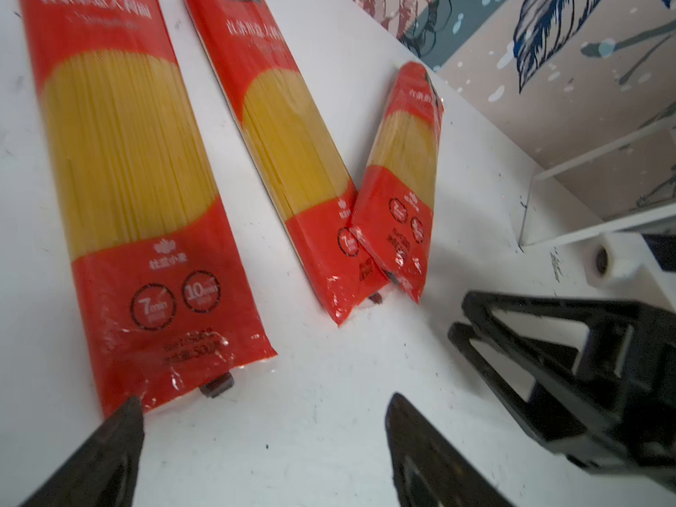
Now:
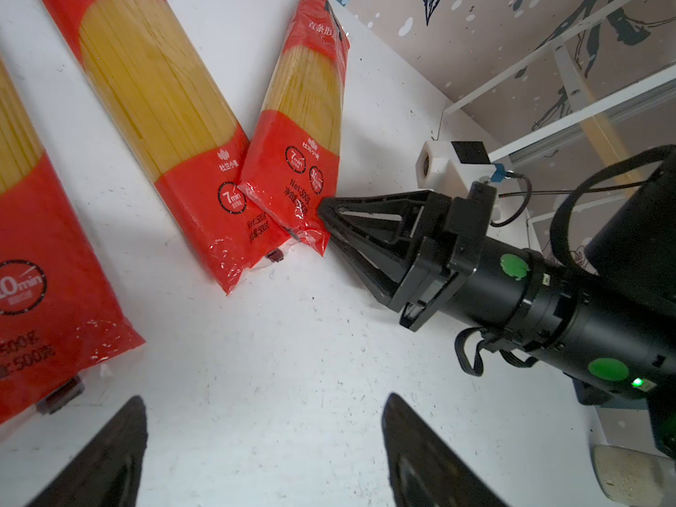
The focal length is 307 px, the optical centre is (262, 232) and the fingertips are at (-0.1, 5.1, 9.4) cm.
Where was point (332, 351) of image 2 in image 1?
[421, 401]
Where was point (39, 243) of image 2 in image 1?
[216, 260]
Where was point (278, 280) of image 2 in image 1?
[375, 321]
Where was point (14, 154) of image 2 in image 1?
[203, 190]
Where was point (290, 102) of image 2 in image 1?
[393, 159]
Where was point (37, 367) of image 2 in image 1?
[207, 357]
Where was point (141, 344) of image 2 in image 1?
[273, 356]
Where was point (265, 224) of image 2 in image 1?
[370, 267]
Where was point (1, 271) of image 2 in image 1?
[194, 277]
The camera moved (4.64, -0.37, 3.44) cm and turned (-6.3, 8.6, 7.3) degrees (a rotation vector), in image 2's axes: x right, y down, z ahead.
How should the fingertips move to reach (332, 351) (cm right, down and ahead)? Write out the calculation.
Same point in image 1: (421, 401)
Lens distortion: small
Without the rotation = (421, 401) rotated by (6.3, -8.6, -7.3) degrees = (376, 334)
Shift in x = 376 − 332 = 44 px
Pixels from centre = 376 − 262 = 114 px
Depth = (focal length × move right − pixels from centre × move ahead) ÷ shift = (307 × 4.64 − 114 × 3.44) ÷ 44 = (1424.48 − 392.16) ÷ 44 = 1032.32 ÷ 44 = 23.5 cm
Right of the camera ≈ 5.3 cm
Down from the camera ≈ 8.5 cm
From the fingertips = (right, down, depth) − fingertips = (5.3, 8.5, 23.5) − (-0.1, 5.1, 9.4) = (5.4, 3.4, 14.1) cm
Between the fingers? no
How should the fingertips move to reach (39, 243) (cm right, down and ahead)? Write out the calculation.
Same point in image 1: (216, 260)
Lens distortion: small
Without the rotation = (216, 260) rotated by (6.3, -8.6, -7.3) degrees = (170, 235)
Shift in x = 170 − 39 = 131 px
Pixels from centre = 170 − 262 = -92 px
Depth = (focal length × move right − pixels from centre × move ahead) ÷ shift = (307 × 4.64 − (-92) × 3.44) ÷ 131 = (1424.48 − (-316.48)) ÷ 131 = 1740.96 ÷ 131 = 13.3 cm
Right of the camera = (x − centre x) × depth ÷ focal length = (39 − 262) × 13.3 ÷ 307 = -9.7 cm
Down from the camera = (y − centre y) × depth ÷ focal length = (243 − 232) × 13.3 ÷ 307 = 0.5 cm
From the fingertips = (right, down, depth) − fingertips = (-9.7, 0.5, 13.3) − (-0.1, 5.1, 9.4) = (-9.6, -4.6, 3.9) cm
Between the fingers? no
